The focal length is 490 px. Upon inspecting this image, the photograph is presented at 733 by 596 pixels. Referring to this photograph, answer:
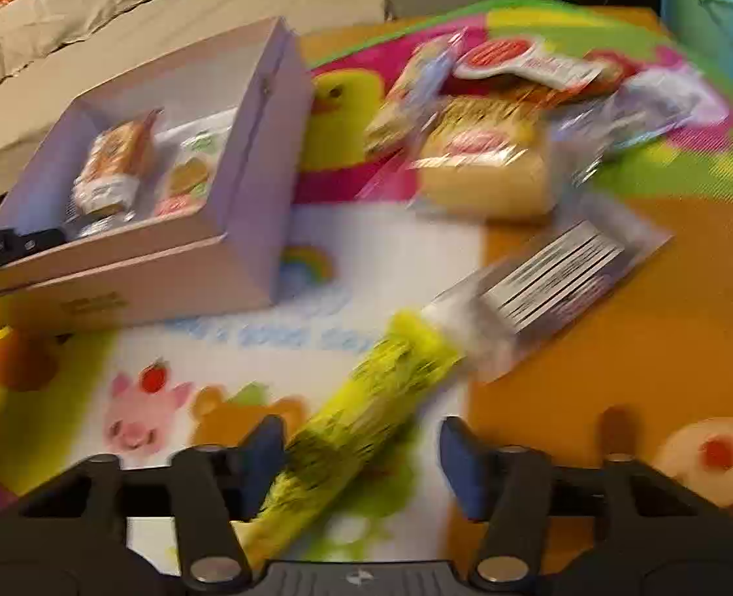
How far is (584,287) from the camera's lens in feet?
0.595

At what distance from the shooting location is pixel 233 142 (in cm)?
21.3

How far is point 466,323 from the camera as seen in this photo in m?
0.196

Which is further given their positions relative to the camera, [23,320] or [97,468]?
[23,320]

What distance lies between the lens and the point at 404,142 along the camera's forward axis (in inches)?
10.01

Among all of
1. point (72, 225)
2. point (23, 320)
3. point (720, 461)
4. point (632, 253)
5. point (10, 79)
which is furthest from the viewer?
point (10, 79)

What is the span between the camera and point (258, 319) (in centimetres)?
22.9

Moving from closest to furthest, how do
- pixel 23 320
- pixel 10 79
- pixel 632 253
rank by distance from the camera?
pixel 632 253 → pixel 23 320 → pixel 10 79

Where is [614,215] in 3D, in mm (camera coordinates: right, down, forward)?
(112, -38, 199)

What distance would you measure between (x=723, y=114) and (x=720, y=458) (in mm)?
213

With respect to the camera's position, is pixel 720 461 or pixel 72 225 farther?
pixel 72 225

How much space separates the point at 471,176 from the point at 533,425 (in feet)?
0.356

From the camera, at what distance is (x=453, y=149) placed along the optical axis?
210 millimetres

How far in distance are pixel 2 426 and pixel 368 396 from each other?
0.242 metres

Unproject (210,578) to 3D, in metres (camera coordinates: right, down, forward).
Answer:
(-0.020, 0.036, 0.053)

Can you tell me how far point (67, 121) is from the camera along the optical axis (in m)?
0.312

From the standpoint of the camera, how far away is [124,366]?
23.6cm

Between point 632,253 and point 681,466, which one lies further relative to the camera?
point 632,253

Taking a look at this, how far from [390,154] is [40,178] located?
0.817 ft

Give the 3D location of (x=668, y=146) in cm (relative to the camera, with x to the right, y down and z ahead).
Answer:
(15.9, -8.1, 21.3)

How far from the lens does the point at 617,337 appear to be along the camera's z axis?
17.0cm

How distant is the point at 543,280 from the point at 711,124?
16.0cm

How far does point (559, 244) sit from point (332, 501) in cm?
14.0
